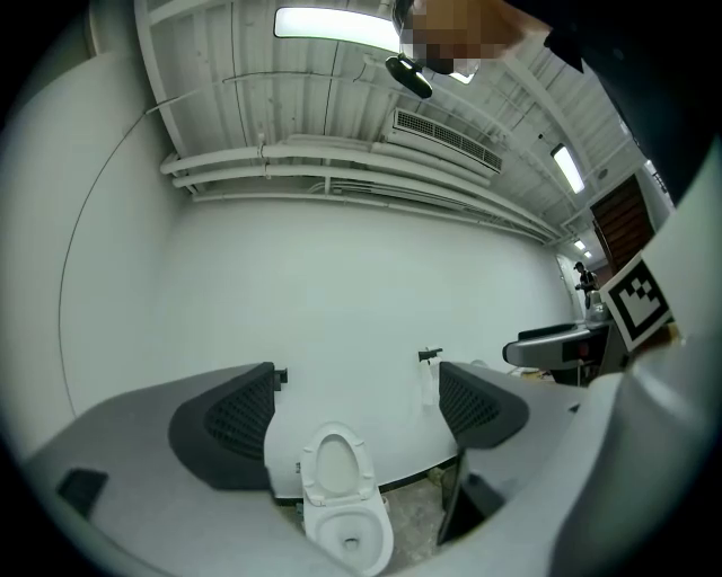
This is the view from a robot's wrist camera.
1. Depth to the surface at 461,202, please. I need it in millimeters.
1637 millimeters
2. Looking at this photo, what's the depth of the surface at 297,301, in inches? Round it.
45 inches
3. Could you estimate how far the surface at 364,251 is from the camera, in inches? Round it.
55 inches
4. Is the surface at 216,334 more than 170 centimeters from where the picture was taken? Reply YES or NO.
NO
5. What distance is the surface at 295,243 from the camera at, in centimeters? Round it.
128 centimeters
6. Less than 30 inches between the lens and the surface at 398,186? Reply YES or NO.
NO
